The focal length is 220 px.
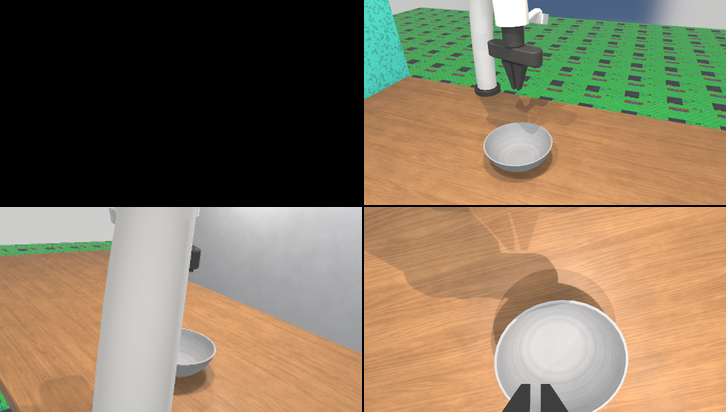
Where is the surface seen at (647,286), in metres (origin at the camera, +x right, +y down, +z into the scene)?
(0.135, -0.030, 0.293)

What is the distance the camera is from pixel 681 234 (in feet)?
0.909

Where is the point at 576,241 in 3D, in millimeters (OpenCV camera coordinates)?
(39, -85, 274)

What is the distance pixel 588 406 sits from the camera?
0.285 metres

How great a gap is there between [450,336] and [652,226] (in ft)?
0.979

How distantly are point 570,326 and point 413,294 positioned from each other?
0.213 metres

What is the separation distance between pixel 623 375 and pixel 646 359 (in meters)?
0.077

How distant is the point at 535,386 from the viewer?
0.303 m

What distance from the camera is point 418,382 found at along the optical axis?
318mm

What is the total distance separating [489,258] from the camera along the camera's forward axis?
0.275 m

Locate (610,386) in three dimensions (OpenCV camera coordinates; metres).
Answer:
(0.082, 0.096, 0.280)

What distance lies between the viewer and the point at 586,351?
1.012 ft

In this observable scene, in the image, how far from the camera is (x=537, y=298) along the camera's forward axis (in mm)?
291

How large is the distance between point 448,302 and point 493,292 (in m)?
0.062

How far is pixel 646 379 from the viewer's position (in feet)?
1.085

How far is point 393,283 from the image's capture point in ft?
0.914
